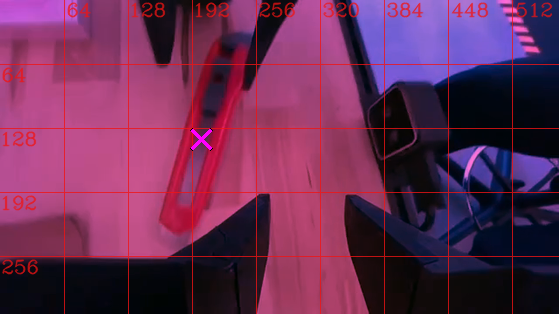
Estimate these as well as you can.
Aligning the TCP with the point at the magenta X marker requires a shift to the left.
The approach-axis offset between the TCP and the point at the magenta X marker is ninety-eight millimetres.
